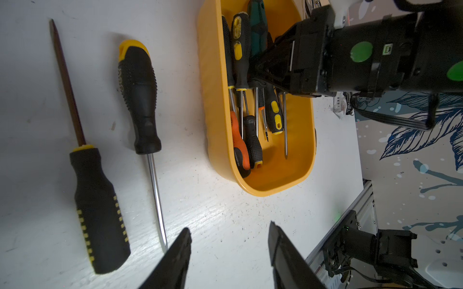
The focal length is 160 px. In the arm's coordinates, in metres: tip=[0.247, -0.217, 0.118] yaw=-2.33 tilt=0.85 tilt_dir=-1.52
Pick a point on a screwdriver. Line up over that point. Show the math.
Screwdriver: at (98, 210)
Spot straight below the gripper: (171, 200)
Error right in the picture ≈ -0.062 m
Error up in the picture ≈ 0.006 m, ignoring height (the point only appears below the landing spot because of the viewpoint)
Picture right, in the arm's axes = (cos(yaw), sin(yaw)) = (cos(-2.33), sin(-2.33)) = (-0.688, -0.725)
Picture up, in the arm's axes = (-sin(yaw), cos(yaw)) = (0.725, -0.688)
Move = error right * picture right + error up * picture up = -0.062 * (-0.688, -0.725) + 0.006 * (0.725, -0.688) = (0.047, 0.041) m
New position = tip + move = (0.247, -0.217) + (0.047, 0.041) = (0.294, -0.176) m
Length of the move = sqrt(0.047^2 + 0.041^2) = 0.062 m
Lined up already (within 0.02 m)? 0.062 >= 0.02, so no
